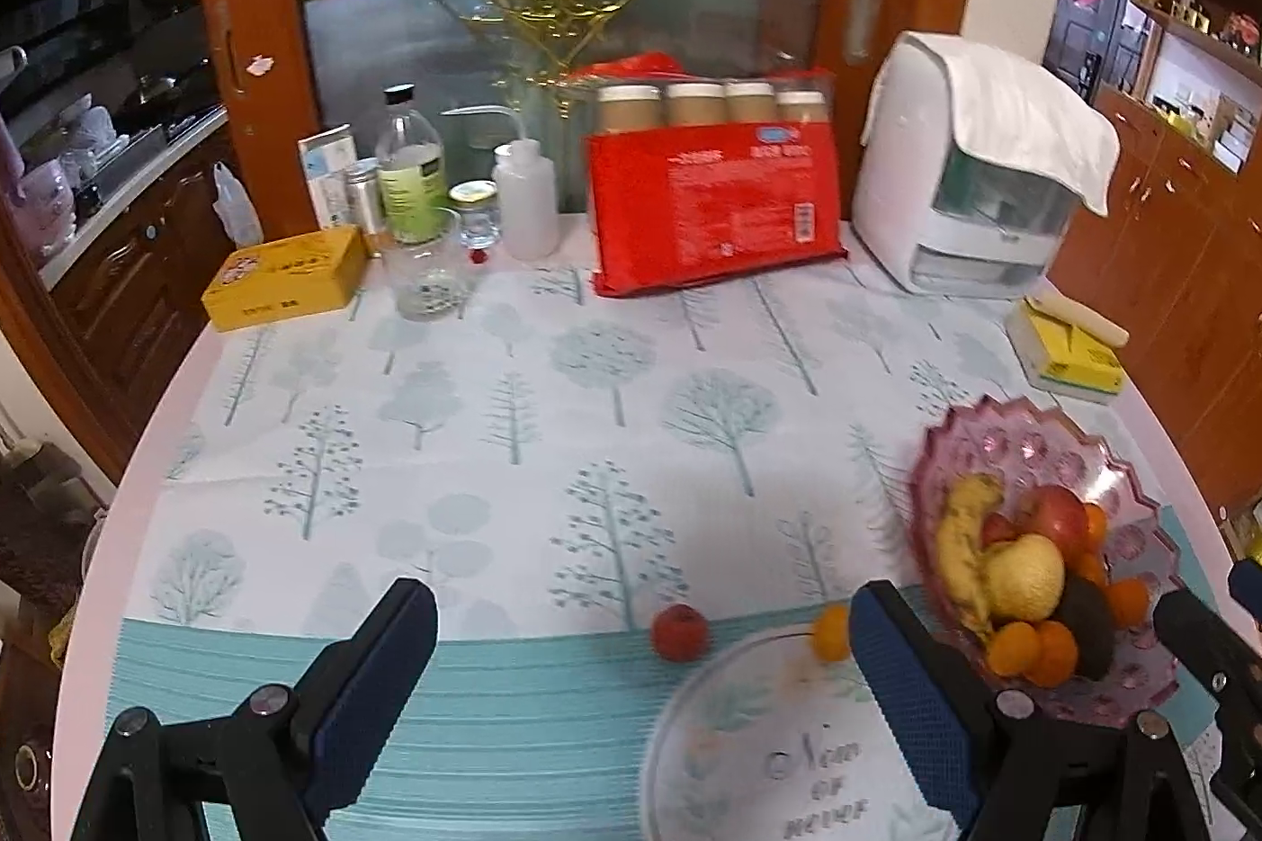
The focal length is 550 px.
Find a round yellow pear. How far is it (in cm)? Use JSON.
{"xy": [1022, 571], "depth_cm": 27.2}
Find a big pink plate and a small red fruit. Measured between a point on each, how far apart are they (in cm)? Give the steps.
Big pink plate: at (1026, 445), depth ≈ 36.9 cm
Small red fruit: at (676, 632), depth ≈ 29.2 cm
Offset across the image ≈ 31.2 cm
Depth offset = 36.9 - 29.2 = 7.7 cm
Total distance = sqrt(offset across the image^2 + depth offset^2) = sqrt(31.2^2 + 7.7^2) = 32.1 cm
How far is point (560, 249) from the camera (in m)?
0.58
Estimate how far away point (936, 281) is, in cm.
56.2
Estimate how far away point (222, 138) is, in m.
1.24
